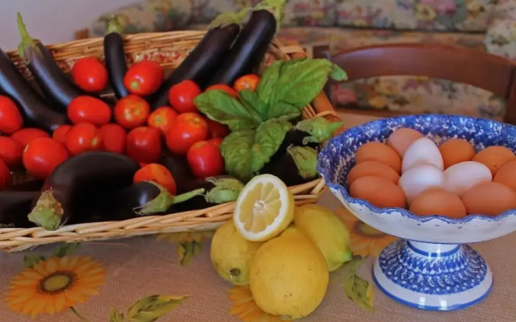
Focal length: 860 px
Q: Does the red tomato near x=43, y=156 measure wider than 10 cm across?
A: no
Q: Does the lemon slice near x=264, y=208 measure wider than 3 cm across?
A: yes
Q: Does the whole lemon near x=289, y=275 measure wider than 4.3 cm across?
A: yes
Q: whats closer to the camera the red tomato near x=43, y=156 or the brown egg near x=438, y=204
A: the brown egg
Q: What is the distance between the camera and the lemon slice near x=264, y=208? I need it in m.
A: about 0.880 m
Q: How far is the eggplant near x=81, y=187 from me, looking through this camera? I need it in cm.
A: about 94.5 cm
